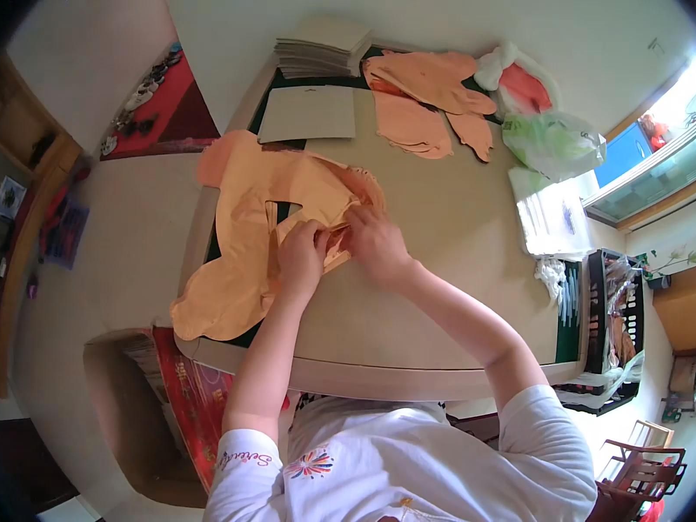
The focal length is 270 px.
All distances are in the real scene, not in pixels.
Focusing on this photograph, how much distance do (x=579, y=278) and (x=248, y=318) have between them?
759 mm

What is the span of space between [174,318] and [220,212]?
0.683 ft

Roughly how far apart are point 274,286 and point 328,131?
0.32 metres

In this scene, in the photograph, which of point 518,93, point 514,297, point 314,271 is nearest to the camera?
point 314,271

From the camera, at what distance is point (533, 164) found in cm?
47.5

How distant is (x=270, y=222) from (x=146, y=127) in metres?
2.14

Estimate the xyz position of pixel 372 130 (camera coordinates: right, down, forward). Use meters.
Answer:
(0.049, -0.276, 0.519)

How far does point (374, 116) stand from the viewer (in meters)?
0.53

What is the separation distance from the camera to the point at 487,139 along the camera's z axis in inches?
21.22

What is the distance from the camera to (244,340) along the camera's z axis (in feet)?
1.39

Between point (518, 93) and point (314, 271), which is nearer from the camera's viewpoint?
point (314, 271)

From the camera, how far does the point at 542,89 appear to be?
1.761 ft

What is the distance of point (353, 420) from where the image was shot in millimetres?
399

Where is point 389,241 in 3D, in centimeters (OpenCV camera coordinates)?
(6.0, -2.9, 38.4)

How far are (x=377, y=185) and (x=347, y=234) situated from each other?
110 millimetres

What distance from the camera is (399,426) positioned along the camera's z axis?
35.8 cm

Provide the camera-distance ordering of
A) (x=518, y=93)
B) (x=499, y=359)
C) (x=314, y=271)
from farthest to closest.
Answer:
(x=518, y=93) > (x=314, y=271) > (x=499, y=359)

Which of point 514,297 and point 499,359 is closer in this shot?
point 499,359

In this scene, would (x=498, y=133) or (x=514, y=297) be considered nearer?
(x=514, y=297)

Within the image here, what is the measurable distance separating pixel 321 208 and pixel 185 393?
461mm

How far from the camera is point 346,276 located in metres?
0.42

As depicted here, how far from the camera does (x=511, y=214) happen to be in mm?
491

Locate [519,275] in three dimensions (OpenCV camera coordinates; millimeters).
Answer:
(351, 30, 468)
